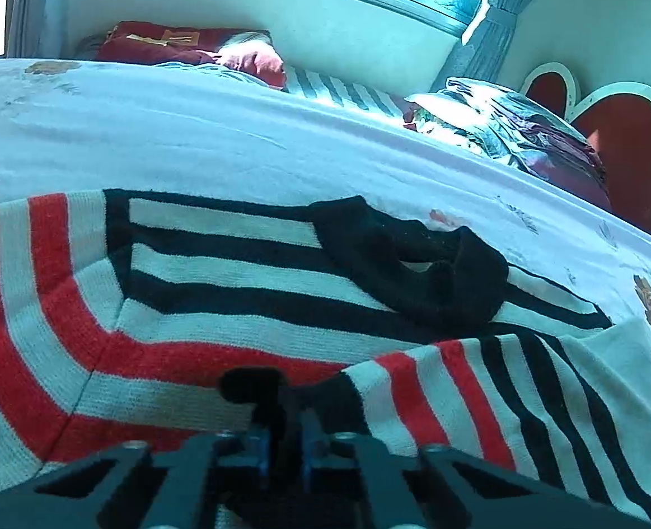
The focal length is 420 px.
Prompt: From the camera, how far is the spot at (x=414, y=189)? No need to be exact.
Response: 366 mm.

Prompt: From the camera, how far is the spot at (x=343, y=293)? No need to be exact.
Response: 228 mm.

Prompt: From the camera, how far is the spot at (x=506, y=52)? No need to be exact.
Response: 1661 mm.

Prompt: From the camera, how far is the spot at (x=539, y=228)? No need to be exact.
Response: 419 mm.

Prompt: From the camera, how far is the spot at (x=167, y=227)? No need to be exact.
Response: 215 mm.

